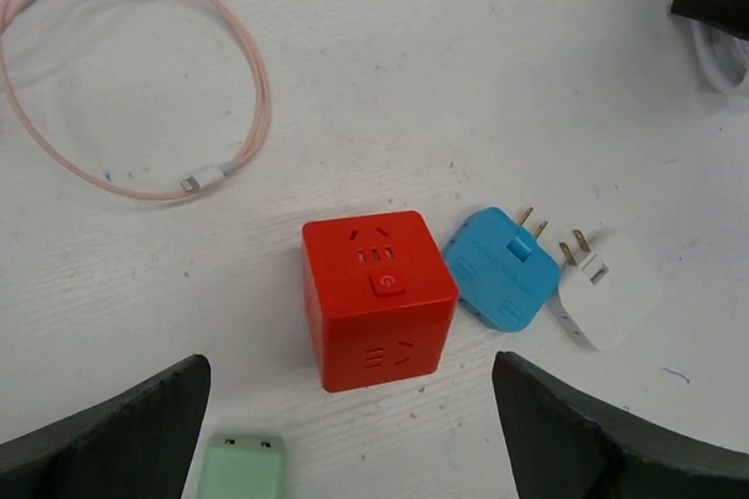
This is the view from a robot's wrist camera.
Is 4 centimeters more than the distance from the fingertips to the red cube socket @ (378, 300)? No.
